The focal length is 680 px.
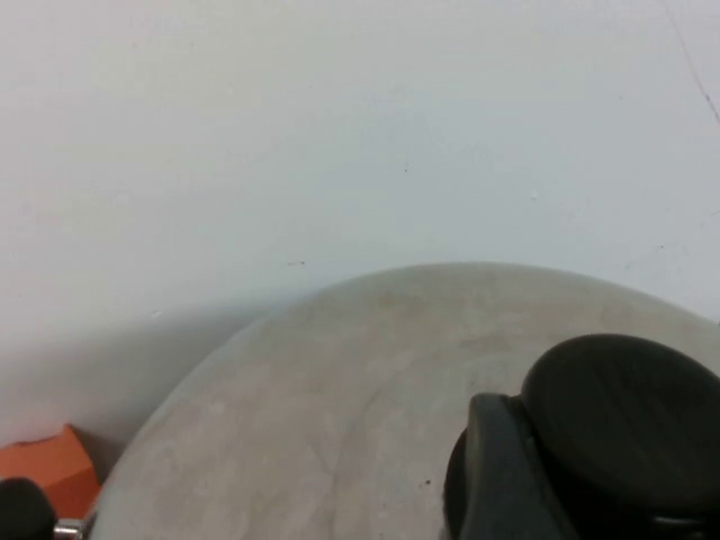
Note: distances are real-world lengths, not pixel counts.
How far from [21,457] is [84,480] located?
2.9 centimetres

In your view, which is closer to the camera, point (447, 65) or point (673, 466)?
point (673, 466)

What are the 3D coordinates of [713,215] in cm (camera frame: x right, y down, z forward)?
(23.2, -4.1, 44.4)

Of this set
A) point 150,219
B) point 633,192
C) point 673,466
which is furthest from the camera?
point 633,192

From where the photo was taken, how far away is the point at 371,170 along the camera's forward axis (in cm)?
31.6

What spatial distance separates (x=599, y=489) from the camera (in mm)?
89

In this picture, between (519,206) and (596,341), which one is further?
(519,206)

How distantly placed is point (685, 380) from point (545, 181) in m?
0.280

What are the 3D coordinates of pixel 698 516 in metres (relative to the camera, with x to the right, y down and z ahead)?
(0.043, 0.030, 0.086)

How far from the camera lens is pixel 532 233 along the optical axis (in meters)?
0.389

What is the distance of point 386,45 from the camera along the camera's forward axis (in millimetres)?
287

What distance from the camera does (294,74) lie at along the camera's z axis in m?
0.280

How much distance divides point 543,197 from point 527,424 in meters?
0.295

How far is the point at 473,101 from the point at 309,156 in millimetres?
83

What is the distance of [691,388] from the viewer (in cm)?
10.2

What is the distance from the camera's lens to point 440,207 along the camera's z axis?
34.9 cm

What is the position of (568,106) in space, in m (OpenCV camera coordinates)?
(0.108, -0.088, 0.346)

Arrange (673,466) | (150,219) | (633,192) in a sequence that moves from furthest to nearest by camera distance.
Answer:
(633,192)
(150,219)
(673,466)

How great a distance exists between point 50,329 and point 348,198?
14.5 centimetres

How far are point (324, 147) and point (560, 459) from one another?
226 mm

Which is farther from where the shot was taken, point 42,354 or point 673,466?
point 42,354

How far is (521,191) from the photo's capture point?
1.204 ft

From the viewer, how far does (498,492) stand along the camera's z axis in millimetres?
81
